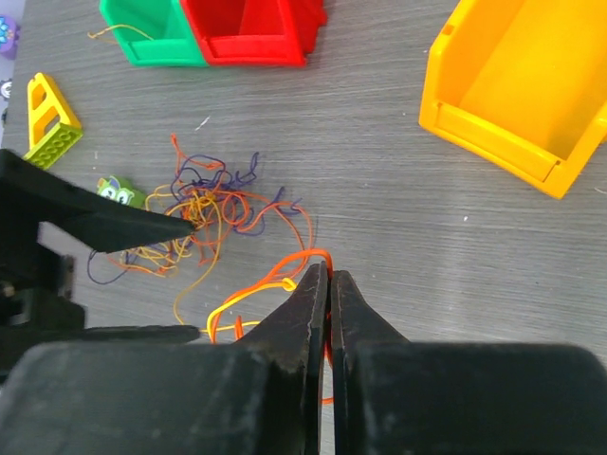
Query: Is point (x=29, y=193) nearer the camera than point (x=320, y=151), or is it the reverse?
Result: point (x=29, y=193)
Query: Looking at this photo, what's the depth of point (x=516, y=209)? Give it in millimeters. Leave out the unit.
Result: 303
Query: checking depth order, point (x=324, y=308) or point (x=331, y=149) nearer the camera?
Result: point (x=324, y=308)
Query: Which is nearer to us in this shot, point (x=20, y=282) or point (x=349, y=28)?
Result: point (x=20, y=282)
Query: How far would I have to move to get from point (x=349, y=28) to point (x=20, y=282) in a straight line? Give it in millimeters. Leave out the unit.
Result: 337
